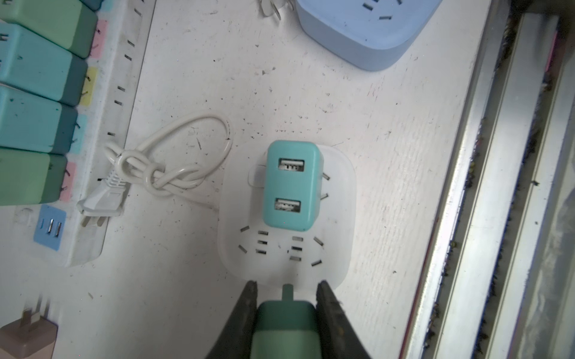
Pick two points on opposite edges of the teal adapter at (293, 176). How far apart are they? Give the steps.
True size: about 3.9 cm
Opposite edges: (288, 229), (297, 141)
Apparent size = sqrt((297 - 288)^2 + (229 - 141)^2) = 88 px
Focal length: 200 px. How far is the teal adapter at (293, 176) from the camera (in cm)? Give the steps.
Depth = focal length * true size / apparent size = 200 * 3.9 / 88 = 8.9 cm
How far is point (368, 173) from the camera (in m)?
0.161
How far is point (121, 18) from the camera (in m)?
0.184
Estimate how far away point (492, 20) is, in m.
0.150
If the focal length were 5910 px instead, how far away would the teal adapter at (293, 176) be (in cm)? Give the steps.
Depth = focal length * true size / apparent size = 5910 * 3.9 / 88 = 261.9 cm
